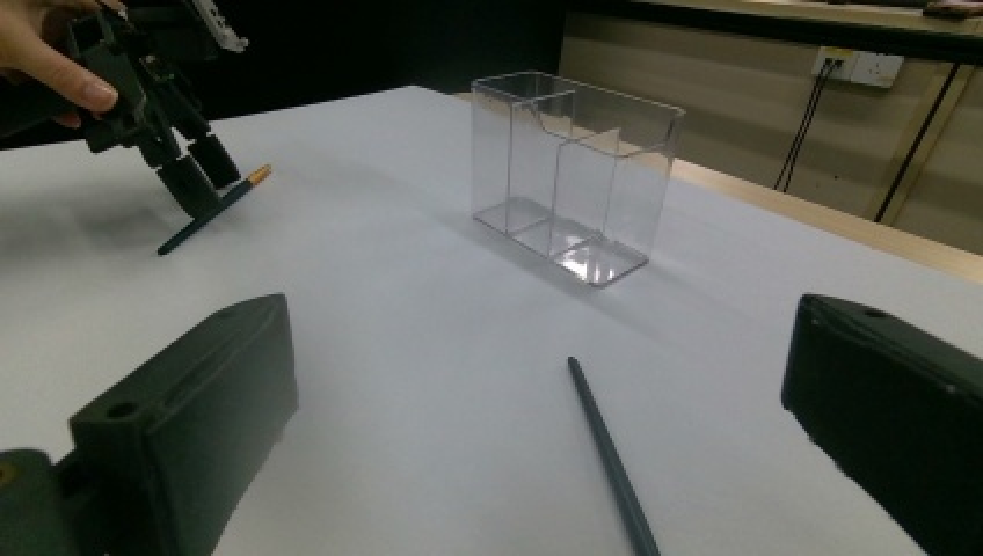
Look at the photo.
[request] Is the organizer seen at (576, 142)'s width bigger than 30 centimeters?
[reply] no
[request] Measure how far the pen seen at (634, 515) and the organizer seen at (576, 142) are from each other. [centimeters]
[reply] The estimated distance from the organizer seen at (576, 142) to the pen seen at (634, 515) is 18.9 centimeters.
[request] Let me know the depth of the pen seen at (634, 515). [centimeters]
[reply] The z-distance from the camera to the pen seen at (634, 515) is 18.3 centimeters.
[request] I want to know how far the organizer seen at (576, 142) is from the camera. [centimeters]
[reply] The distance from the camera to the organizer seen at (576, 142) is 28.1 centimeters.
